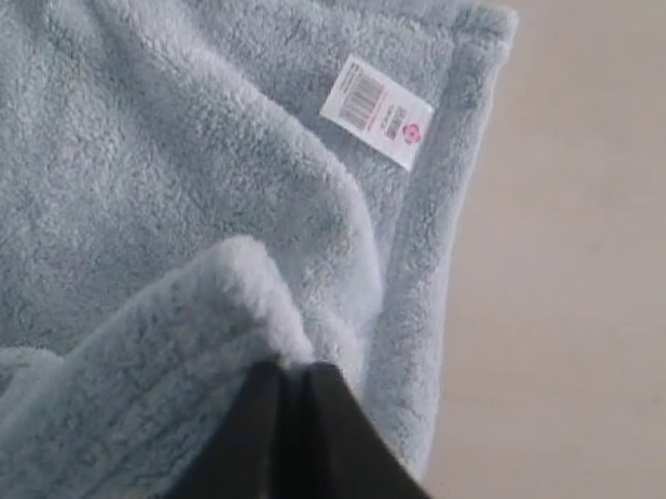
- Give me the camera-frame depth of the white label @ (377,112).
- 318 millimeters
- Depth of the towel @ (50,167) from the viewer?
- 293 millimeters
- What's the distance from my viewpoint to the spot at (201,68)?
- 302 millimeters
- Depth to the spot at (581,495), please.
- 300 millimeters
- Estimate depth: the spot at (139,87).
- 300 millimeters
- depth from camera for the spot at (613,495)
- 301 millimeters
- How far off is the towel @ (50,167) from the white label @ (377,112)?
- 140 millimeters
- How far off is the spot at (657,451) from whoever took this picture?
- 306 millimeters
